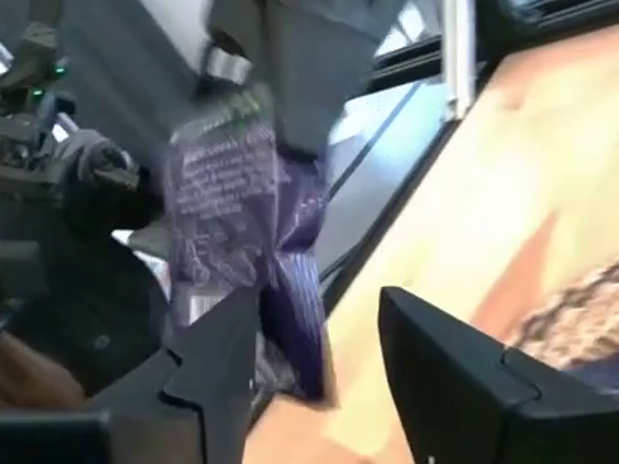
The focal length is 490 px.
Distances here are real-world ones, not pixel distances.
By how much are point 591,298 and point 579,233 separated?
0.051 m

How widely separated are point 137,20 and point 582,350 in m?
2.393

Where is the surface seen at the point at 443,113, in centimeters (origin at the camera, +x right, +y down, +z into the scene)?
(13.2, -11.8, 49.0)

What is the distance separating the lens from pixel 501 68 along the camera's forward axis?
50.0 cm

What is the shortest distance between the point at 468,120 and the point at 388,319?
399mm

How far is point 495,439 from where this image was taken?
0.063m

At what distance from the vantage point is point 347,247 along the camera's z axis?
0.410 metres

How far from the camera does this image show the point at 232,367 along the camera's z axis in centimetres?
7.4

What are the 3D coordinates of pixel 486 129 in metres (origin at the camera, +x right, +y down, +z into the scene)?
(0.151, -0.088, 0.428)

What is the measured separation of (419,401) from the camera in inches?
3.34

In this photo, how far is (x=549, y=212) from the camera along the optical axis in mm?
313

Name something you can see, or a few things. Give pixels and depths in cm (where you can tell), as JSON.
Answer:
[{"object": "dark purple tea sachet", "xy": [238, 228]}, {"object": "dark mass", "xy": [293, 11], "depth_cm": 12.1}]

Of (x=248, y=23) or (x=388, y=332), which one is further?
(x=248, y=23)

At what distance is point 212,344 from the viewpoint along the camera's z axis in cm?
7.5

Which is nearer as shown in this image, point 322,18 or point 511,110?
point 322,18

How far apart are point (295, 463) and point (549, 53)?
1.394 feet

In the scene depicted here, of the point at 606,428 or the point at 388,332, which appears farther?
the point at 388,332

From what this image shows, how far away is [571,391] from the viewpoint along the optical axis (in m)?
0.064
